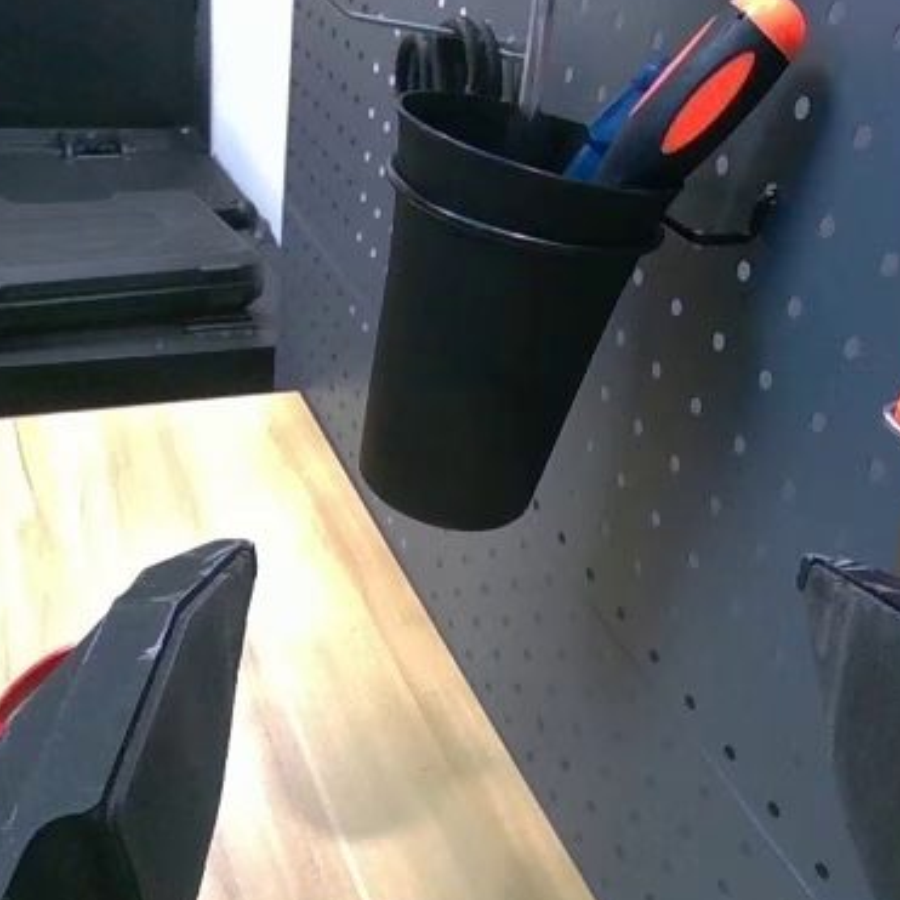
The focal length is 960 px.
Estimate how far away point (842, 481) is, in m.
0.28
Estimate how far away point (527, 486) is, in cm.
31.5
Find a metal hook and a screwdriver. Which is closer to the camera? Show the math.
Metal hook: pixel (365, 18), depth ≈ 50.7 cm
Screwdriver: pixel (743, 49), depth ≈ 24.4 cm
Comparison: 24.4 < 50.7
Closer to the camera: screwdriver
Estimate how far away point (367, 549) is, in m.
0.62
